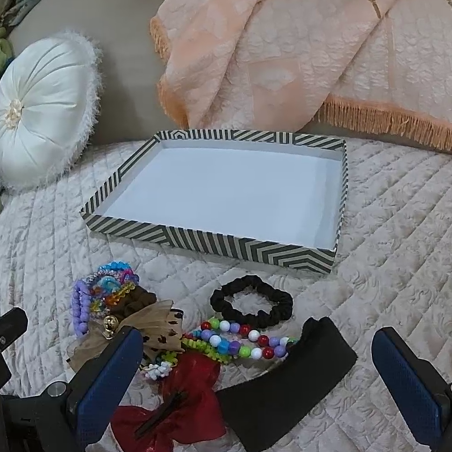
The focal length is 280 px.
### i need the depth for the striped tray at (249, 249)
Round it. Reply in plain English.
Relative to the camera, the striped tray at (249, 249) sits at a depth of 27 centimeters.

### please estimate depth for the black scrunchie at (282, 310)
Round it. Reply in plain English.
Measured from the camera, the black scrunchie at (282, 310) is 24 centimeters away.

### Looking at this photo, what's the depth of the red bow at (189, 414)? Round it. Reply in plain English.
In this image, the depth of the red bow at (189, 414) is roughly 16 centimeters.

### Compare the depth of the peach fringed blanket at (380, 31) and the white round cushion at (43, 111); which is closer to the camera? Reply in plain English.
The peach fringed blanket at (380, 31) and the white round cushion at (43, 111) differ in depth, and the closer of them is the peach fringed blanket.

